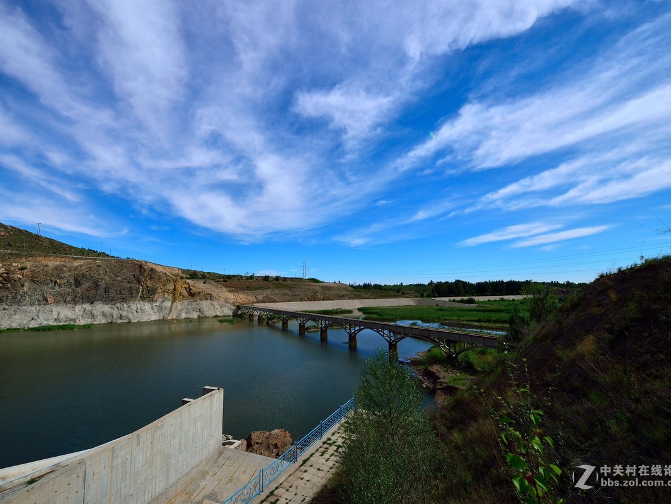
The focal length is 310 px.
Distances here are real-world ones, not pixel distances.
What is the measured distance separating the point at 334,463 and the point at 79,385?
20.2 meters

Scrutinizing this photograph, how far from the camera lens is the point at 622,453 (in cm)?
579

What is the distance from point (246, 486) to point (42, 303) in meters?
57.3

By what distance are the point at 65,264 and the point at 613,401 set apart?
233 ft

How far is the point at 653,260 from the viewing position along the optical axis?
1112cm

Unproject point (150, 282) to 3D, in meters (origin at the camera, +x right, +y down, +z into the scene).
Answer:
(-37.49, 6.22, 60.54)

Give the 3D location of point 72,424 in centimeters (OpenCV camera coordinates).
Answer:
(-1348, 884, 1520)

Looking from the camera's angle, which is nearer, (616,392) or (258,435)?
(616,392)

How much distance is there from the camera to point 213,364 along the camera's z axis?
27.5 m

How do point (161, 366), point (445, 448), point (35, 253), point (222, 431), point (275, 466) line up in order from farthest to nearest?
point (35, 253) → point (161, 366) → point (222, 431) → point (275, 466) → point (445, 448)

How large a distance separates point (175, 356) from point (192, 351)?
2496 mm

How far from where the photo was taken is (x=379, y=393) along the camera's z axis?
31.4 ft

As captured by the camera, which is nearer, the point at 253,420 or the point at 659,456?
the point at 659,456

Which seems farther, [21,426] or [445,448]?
[21,426]

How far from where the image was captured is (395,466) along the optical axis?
6.64 meters

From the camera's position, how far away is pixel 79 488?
8.07 meters

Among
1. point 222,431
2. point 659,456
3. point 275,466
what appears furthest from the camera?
point 222,431

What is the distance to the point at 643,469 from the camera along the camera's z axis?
5.33 meters

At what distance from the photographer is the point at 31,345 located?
1305 inches

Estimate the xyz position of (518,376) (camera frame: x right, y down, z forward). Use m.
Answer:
(6.28, 4.33, 10.83)

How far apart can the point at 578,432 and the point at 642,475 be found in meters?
1.51

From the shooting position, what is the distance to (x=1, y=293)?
43.2 m

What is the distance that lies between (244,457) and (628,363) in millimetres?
13407
